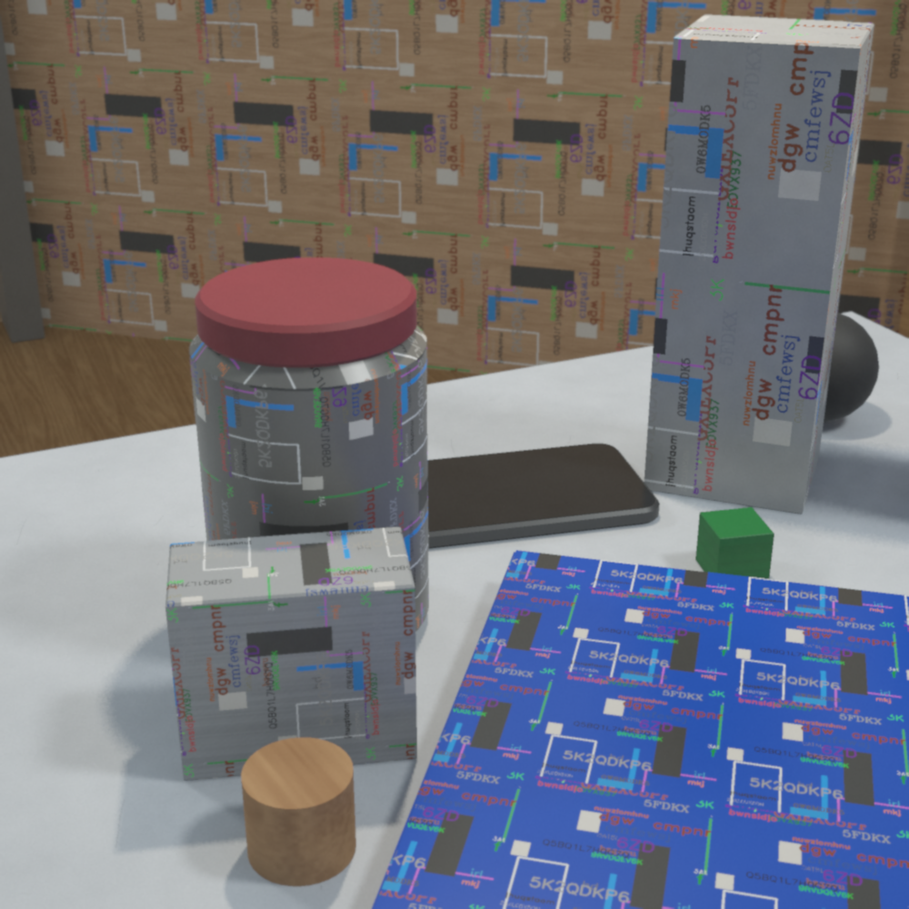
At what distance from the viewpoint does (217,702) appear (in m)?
0.435

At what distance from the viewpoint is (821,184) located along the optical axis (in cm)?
55.1

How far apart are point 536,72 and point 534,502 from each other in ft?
7.997

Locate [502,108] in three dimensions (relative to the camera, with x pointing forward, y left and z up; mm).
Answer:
(2948, -103, 745)

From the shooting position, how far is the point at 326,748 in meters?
0.416

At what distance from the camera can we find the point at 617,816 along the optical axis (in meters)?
0.406

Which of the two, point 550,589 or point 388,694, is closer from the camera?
point 388,694

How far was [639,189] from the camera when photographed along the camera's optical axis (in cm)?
293.7

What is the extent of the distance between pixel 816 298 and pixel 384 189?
2606 mm

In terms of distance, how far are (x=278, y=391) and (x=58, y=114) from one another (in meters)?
3.045

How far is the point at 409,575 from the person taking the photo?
1.420 feet

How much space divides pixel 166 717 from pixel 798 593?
239 millimetres

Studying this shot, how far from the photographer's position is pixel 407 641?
1.431ft

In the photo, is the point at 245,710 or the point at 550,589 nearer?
the point at 245,710

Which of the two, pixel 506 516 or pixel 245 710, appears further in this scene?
pixel 506 516

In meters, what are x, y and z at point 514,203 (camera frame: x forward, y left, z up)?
(3.029, -0.132, 0.556)

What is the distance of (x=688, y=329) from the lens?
0.596 meters
